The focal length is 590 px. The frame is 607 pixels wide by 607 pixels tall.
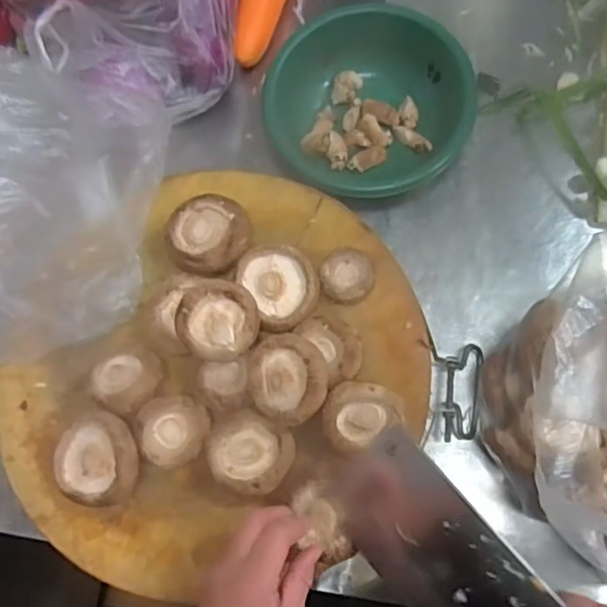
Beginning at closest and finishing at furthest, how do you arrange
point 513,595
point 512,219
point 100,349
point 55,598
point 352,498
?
point 513,595
point 352,498
point 100,349
point 512,219
point 55,598

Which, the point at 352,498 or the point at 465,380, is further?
the point at 465,380

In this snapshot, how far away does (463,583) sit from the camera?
37.0 cm

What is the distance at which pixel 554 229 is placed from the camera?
574 millimetres

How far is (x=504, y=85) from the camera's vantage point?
0.635 m

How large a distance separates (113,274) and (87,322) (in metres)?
0.044

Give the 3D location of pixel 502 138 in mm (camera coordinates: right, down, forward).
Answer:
(212, -174, 610)

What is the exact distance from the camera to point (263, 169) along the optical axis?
2.065 feet

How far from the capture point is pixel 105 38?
1.764 feet

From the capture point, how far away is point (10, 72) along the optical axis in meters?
0.456

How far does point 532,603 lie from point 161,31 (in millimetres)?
544

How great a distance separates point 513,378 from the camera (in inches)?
19.06

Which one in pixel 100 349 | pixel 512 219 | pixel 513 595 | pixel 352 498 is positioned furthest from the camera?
pixel 512 219

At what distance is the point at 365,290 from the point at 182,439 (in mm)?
191

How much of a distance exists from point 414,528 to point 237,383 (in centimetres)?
17.7

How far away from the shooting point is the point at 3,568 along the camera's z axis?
866mm

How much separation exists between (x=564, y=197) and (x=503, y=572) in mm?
388

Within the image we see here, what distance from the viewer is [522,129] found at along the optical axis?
2.006 feet

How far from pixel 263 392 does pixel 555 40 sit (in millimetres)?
505

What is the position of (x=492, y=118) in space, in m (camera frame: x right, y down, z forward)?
(0.203, -0.196, 0.614)

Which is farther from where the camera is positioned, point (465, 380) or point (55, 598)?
point (55, 598)

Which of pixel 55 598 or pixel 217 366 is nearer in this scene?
pixel 217 366

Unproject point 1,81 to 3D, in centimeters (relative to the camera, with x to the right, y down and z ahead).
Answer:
(-22.1, -16.3, 44.7)
